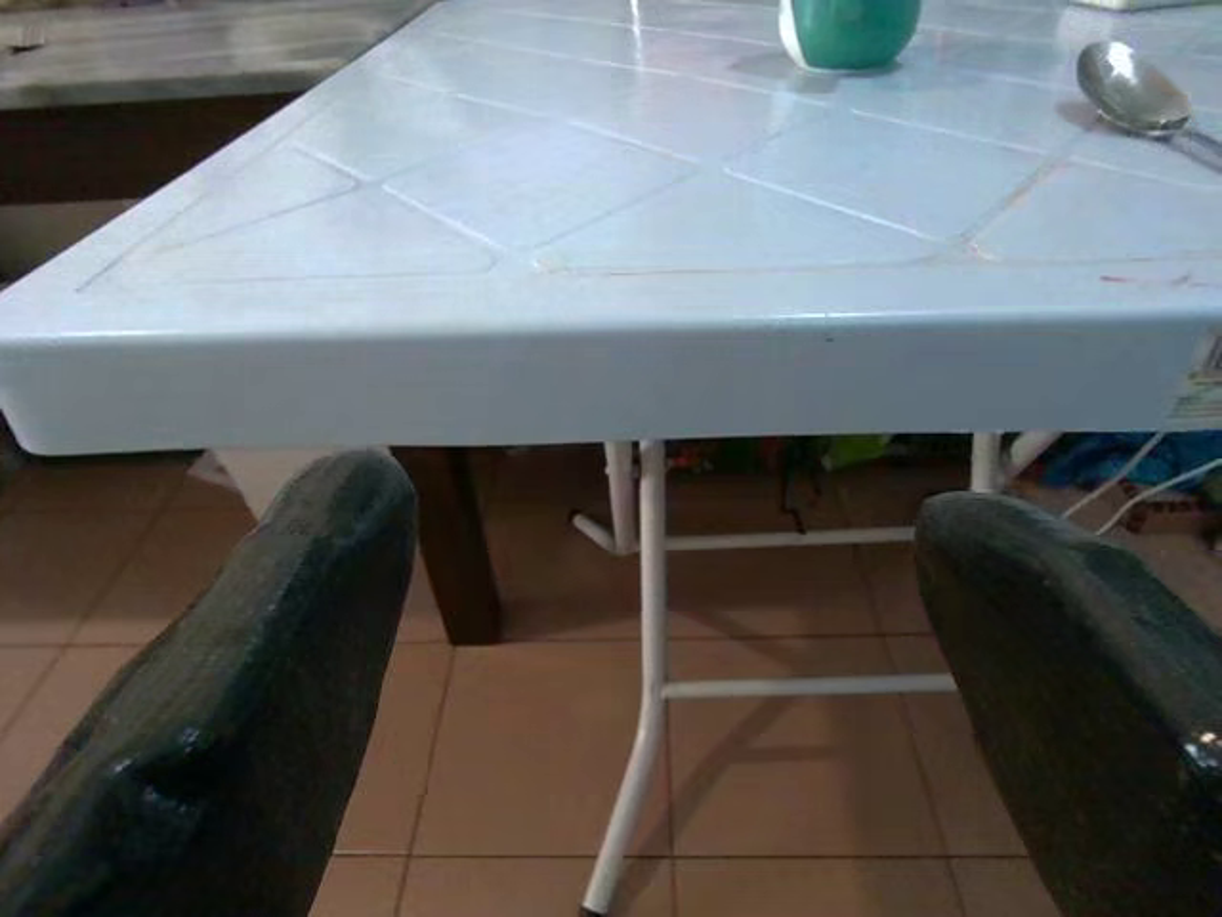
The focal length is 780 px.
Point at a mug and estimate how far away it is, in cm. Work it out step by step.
Location: (848, 29)
Edge pixels: (779, 36), (913, 36)
Apparent size = 913 - 779 = 134 px
Physical size ≈ 7.3 cm
Depth = focal length × physical size / apparent size = 780 × 7.3 / 134 = 42.5 cm
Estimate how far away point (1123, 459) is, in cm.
116.1
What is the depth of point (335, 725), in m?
0.074
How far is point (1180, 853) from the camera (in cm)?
6.0
